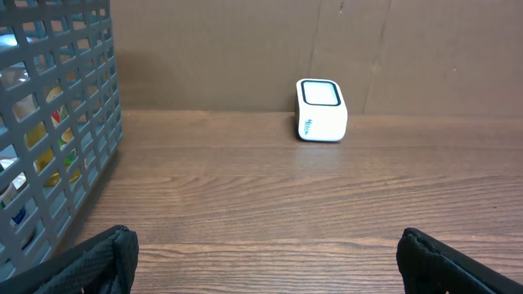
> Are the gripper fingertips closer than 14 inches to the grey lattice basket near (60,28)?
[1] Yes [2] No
1
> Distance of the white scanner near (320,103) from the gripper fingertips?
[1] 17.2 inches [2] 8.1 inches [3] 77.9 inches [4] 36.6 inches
1
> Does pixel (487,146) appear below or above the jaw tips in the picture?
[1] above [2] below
1
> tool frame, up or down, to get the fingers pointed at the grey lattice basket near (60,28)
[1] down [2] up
2
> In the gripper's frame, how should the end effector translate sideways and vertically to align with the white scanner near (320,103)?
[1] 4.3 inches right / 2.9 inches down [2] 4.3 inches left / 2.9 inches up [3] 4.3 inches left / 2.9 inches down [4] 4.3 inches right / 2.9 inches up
1
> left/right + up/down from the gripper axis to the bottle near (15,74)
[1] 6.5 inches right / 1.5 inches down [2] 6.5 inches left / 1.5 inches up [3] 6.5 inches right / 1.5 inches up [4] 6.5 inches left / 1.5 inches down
2
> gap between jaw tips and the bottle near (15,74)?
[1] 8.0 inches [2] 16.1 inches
1
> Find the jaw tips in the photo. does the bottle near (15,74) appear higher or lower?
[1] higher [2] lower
1
